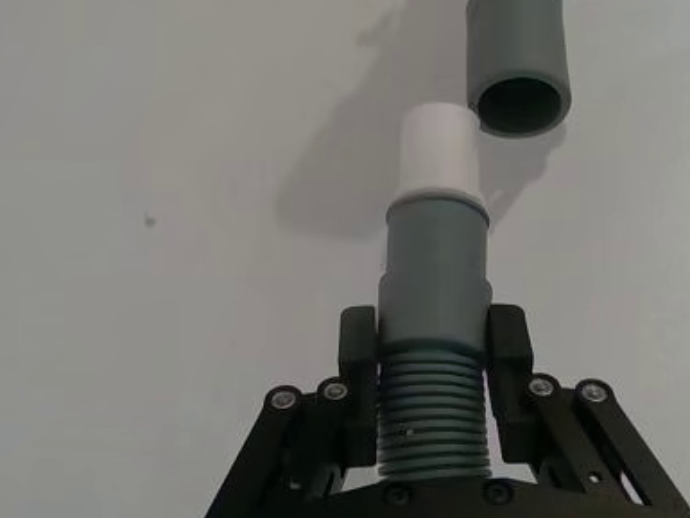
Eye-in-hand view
- Let me know the depth of pixel x=361, y=246. Reply in plain English.
- 31.4 cm from the camera.
- What distance is pixel x=162, y=400 from the camera at? Reply in plain English.
- I'd estimate 30.7 cm.
- distance camera pixel x=291, y=128
Reply in plain English.
- Roughly 35.2 cm.
- Relative to the camera, is pixel x=431, y=276 farther off than pixel x=210, y=104? Reply YES or NO.
- NO
- what depth is pixel x=574, y=69 at
Reply in plain English.
- Maybe 32.7 cm.
- Give me the depth of pixel x=15, y=379. Reply in plain English.
- About 32.9 cm.
